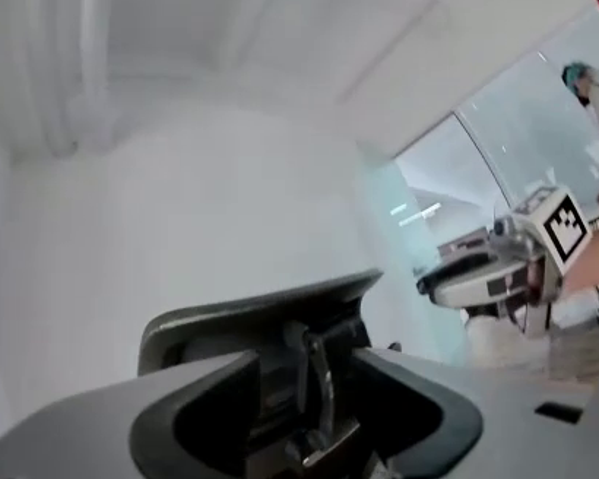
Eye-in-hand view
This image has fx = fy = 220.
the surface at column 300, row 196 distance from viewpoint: 158.5 cm
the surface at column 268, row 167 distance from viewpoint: 154.9 cm
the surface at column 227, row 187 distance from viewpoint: 131.1 cm
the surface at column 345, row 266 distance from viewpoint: 153.2 cm
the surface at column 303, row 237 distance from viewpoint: 144.6 cm
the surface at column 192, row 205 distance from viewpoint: 114.9 cm
